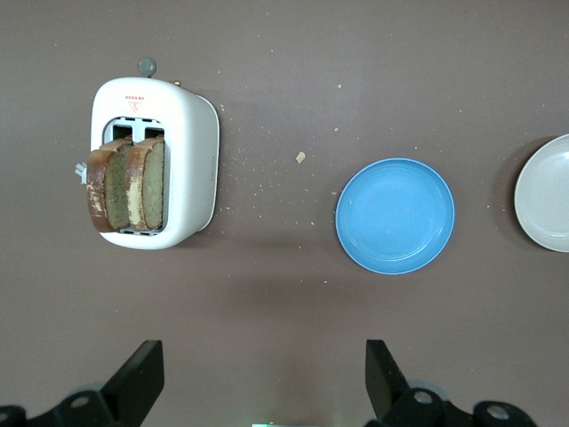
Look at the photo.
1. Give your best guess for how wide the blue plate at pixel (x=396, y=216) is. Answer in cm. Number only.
20.0
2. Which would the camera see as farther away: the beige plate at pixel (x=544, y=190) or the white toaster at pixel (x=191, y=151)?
beige plate
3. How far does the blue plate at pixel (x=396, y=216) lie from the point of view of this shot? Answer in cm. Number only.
59.4
